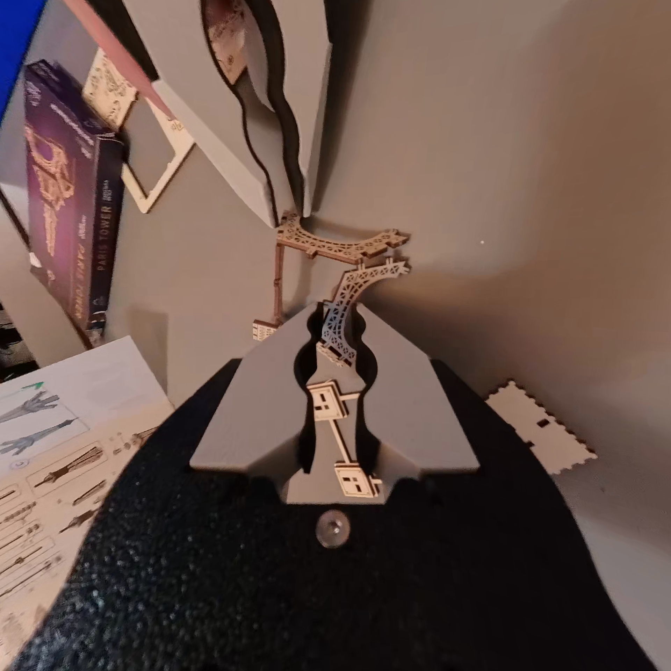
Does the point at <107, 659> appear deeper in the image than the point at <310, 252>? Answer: no
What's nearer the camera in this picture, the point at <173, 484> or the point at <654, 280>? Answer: The point at <173, 484> is the nearer one.
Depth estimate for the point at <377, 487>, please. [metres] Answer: About 0.187 m from the camera.
